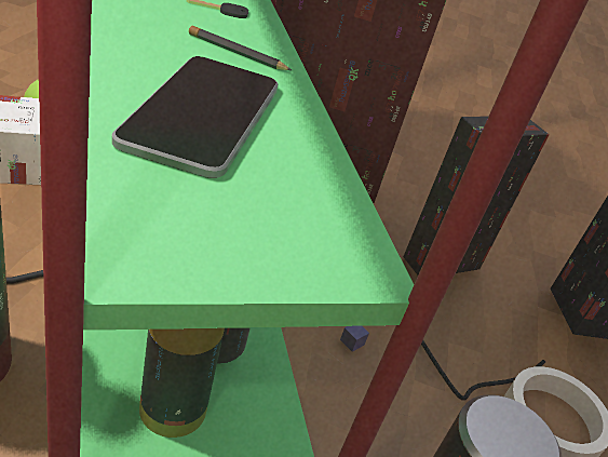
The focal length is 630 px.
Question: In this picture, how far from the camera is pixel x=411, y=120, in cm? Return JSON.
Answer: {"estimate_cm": 106.1}

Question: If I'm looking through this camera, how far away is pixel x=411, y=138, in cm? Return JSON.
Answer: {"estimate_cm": 100.7}

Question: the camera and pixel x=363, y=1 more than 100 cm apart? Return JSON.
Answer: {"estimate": false}

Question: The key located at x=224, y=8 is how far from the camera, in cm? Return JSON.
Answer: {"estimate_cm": 61.5}

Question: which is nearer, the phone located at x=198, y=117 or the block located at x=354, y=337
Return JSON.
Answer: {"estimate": "phone"}

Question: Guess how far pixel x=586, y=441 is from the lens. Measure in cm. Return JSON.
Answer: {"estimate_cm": 59.2}

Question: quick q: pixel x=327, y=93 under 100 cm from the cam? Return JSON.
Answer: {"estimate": true}

